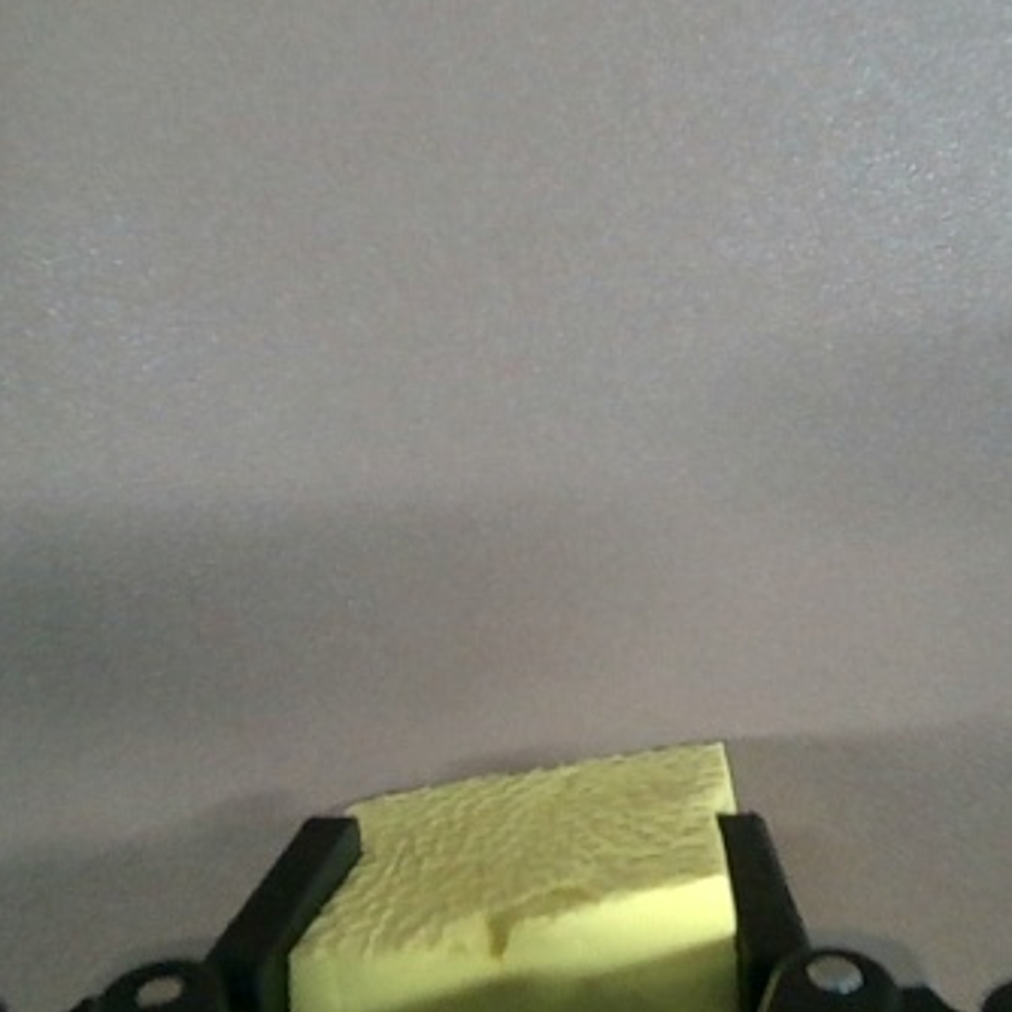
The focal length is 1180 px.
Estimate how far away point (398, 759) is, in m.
0.182
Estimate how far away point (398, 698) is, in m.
0.181
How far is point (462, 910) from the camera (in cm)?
12.9
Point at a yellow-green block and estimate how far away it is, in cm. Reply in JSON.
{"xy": [519, 974], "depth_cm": 12.5}
